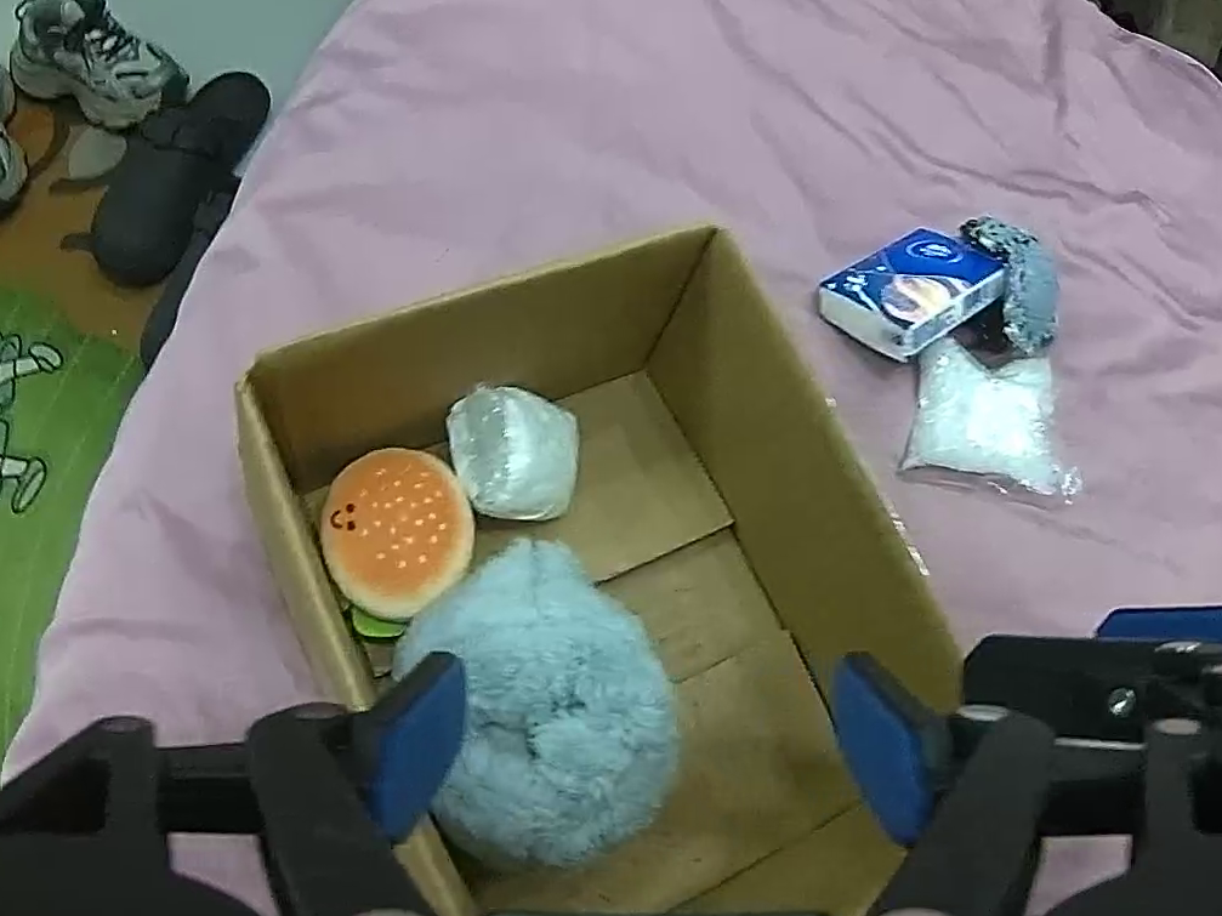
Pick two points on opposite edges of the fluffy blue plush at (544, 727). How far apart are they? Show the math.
True size ≈ 8.8 cm
Edges: (461, 581), (613, 848)
Apparent size = √((613 - 461)² + (848 - 581)²) = 307 px
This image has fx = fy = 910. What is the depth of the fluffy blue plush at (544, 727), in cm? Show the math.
Depth = focal length · true size / apparent size = 910 · 8.8 / 307 = 26.1 cm
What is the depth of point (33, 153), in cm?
82.0
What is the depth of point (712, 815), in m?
0.297
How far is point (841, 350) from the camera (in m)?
0.388
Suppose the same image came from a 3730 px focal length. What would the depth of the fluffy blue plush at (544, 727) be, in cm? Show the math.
Depth = focal length · true size / apparent size = 3730 · 8.8 / 307 = 106.9 cm
